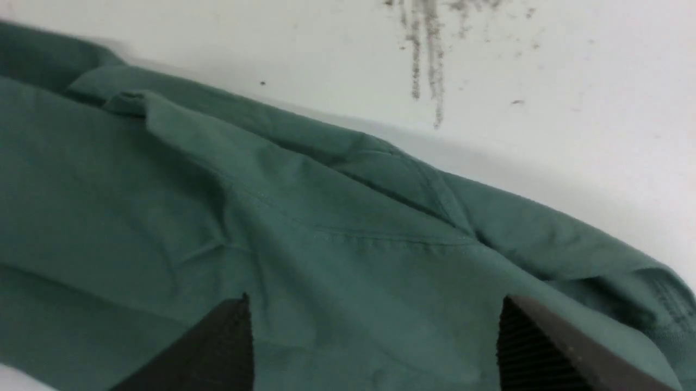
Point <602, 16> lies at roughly 0.28 meters from the camera.
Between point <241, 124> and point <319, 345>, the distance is 0.14 meters.
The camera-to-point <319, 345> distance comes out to 0.28 meters.
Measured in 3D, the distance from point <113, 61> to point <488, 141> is 0.25 meters.
